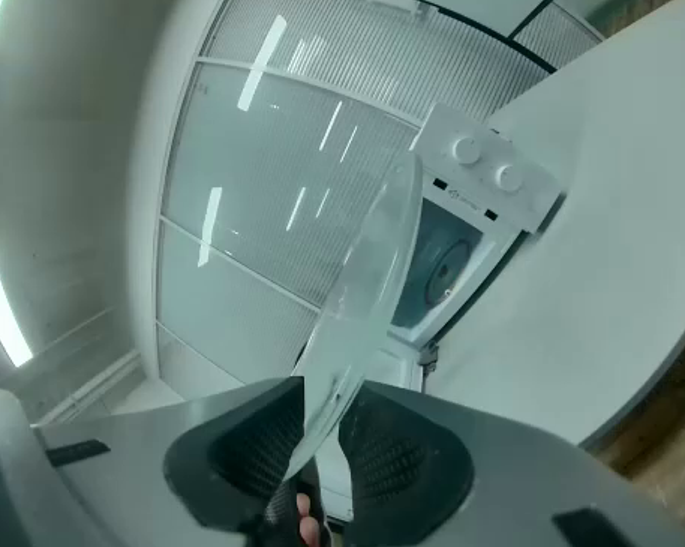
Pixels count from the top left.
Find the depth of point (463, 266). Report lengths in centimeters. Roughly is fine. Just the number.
46
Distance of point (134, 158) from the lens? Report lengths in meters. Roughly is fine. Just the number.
1.19
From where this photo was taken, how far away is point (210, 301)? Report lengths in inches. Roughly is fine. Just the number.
59
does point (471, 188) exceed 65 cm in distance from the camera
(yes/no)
No
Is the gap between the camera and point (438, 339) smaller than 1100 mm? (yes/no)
Yes
